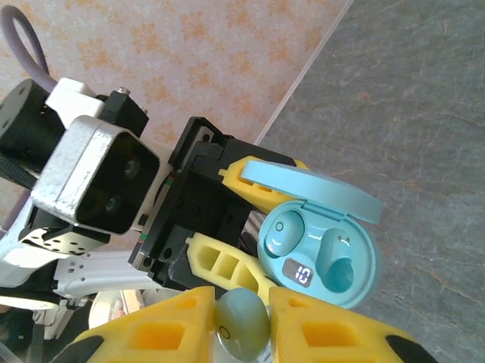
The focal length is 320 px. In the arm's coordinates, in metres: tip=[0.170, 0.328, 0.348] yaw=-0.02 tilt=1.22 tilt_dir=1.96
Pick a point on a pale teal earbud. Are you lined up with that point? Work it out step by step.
Pale teal earbud: pixel (240, 324)
Spot straight below the gripper: (243, 301)
Error right in the picture: about 0.001 m
Error up in the picture: about -0.007 m
Picture right, in the arm's axes = (cos(yaw), sin(yaw)) = (cos(-0.02), sin(-0.02)) = (1.000, -0.020)
Picture up, in the arm's axes = (-sin(yaw), cos(yaw)) = (0.020, 1.000)
Move = error right * picture right + error up * picture up = 0.001 * (1.000, -0.020) + (-0.007) * (0.020, 1.000) = (0.001, -0.007) m
Target = tip + move = (0.170, 0.328) + (0.001, -0.007) = (0.171, 0.321) m
Length of the move = sqrt(0.001^2 + (-0.007)^2) = 0.007 m
Lined up (within 0.02 m)? 0.007 < 0.02, so yes
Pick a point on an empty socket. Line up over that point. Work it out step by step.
Empty socket: pixel (336, 264)
Spot straight below the gripper: (243, 301)
Error right in the picture: about 0.004 m
Error up in the picture: about 0.021 m
Picture right, in the arm's axes = (cos(yaw), sin(yaw)) = (cos(-0.02), sin(-0.02)) = (1.000, -0.020)
Picture up, in the arm's axes = (-sin(yaw), cos(yaw)) = (0.020, 1.000)
Move = error right * picture right + error up * picture up = 0.004 * (1.000, -0.020) + 0.021 * (0.020, 1.000) = (0.004, 0.021) m
Target = tip + move = (0.170, 0.328) + (0.004, 0.021) = (0.174, 0.349) m
Length of the move = sqrt(0.004^2 + 0.021^2) = 0.021 m
Lined up to begin with (within 0.02 m)? 0.021 >= 0.02, so no
